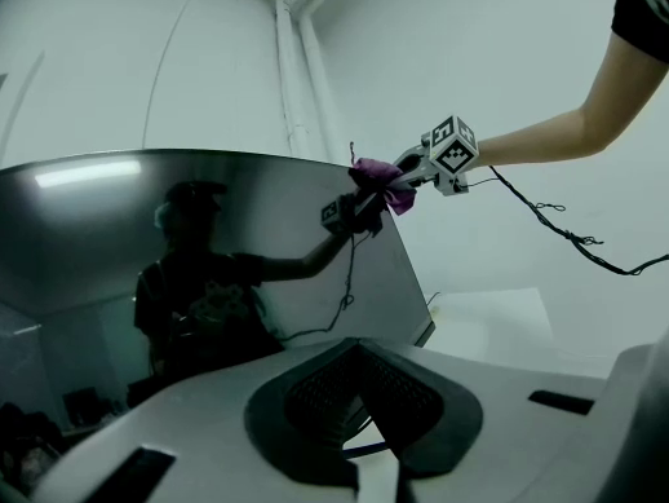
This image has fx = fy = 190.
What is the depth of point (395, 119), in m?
0.790
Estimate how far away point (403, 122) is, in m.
0.778
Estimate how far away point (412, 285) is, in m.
0.379
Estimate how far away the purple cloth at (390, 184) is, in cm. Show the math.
Physical size ~ 15.3 cm
Edge pixels: (365, 158), (412, 206)
Size in the image = sqrt((412 - 365)**2 + (206 - 158)**2) = 67 px
Depth = focal length * physical size / size in the image = 190 * 15.3 / 67 = 43.4 cm
